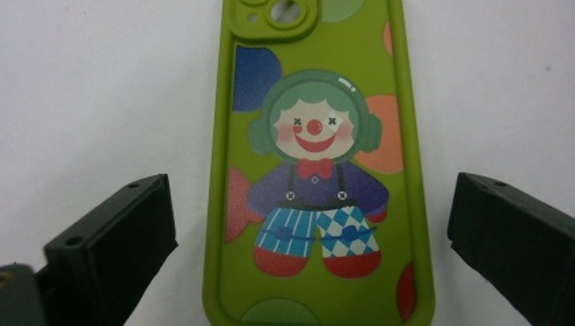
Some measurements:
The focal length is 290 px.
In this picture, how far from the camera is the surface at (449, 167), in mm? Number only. 114
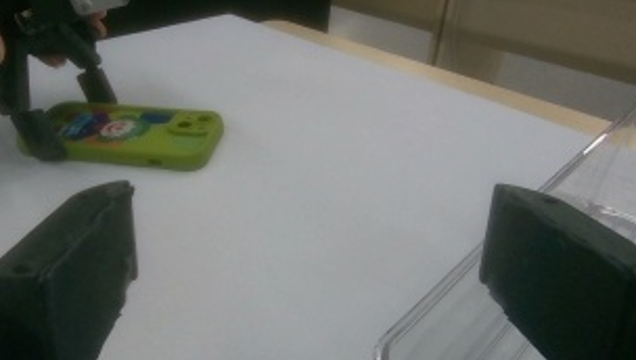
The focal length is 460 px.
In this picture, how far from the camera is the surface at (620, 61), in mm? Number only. 1458
